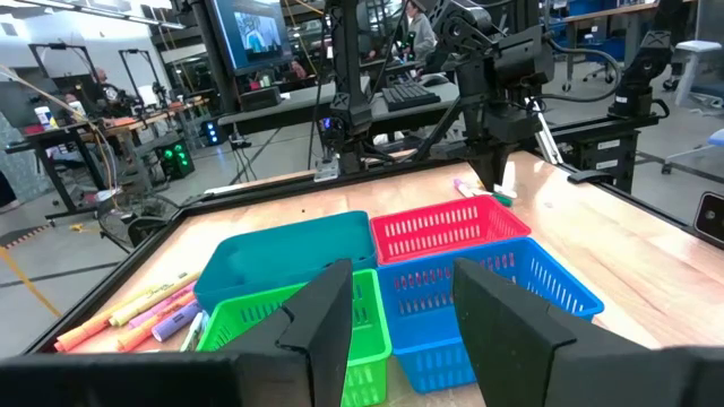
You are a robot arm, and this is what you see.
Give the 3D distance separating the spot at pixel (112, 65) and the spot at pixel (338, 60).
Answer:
4424 mm
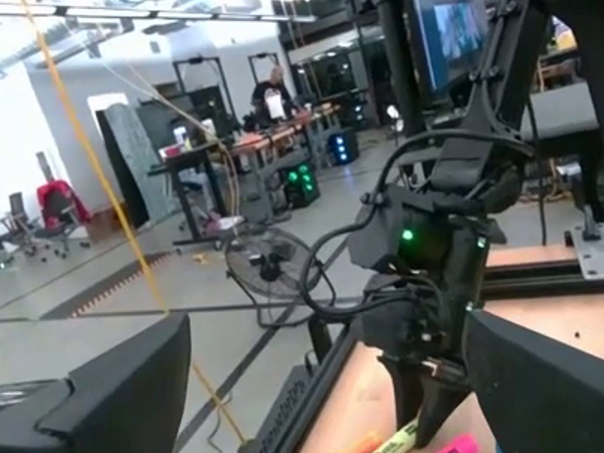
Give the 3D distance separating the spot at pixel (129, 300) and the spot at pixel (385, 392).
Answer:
3496 mm
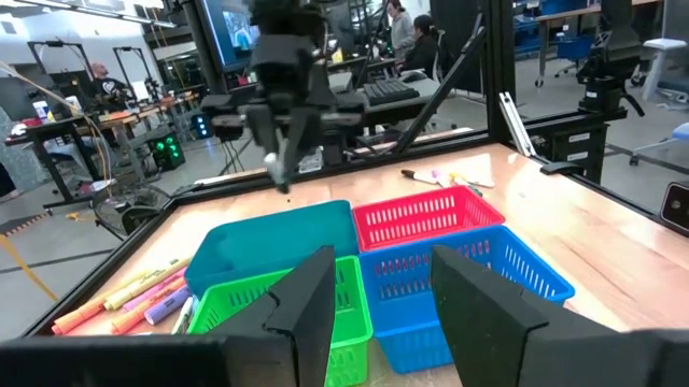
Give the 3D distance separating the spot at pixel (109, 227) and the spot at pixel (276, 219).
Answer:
2523 mm
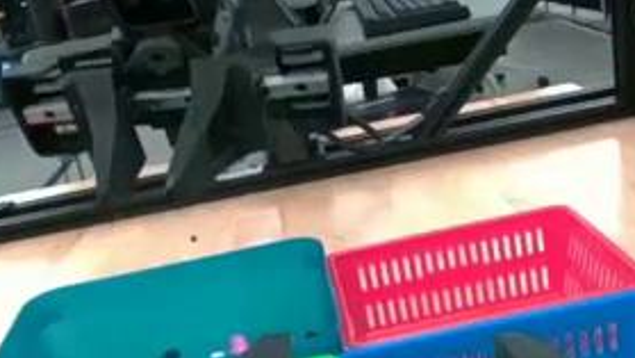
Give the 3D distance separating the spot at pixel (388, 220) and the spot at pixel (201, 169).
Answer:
292 mm
